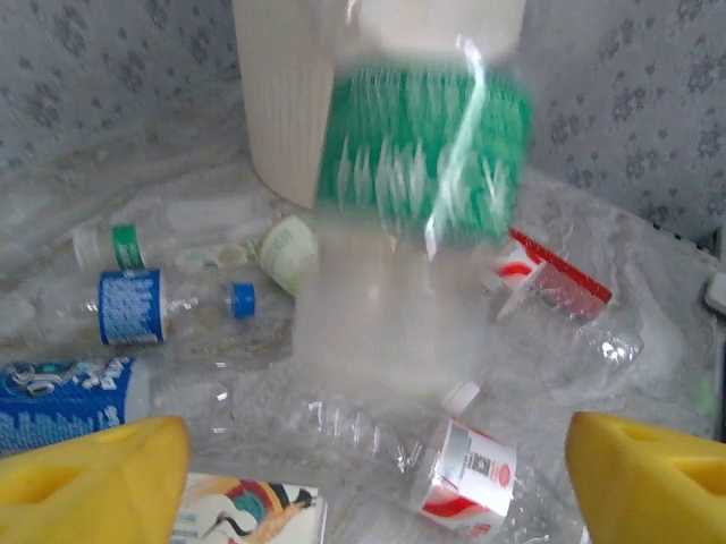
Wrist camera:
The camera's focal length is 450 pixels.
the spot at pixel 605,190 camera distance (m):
0.668
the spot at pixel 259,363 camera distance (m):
0.367
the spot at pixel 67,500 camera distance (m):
0.060
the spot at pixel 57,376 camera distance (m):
0.276
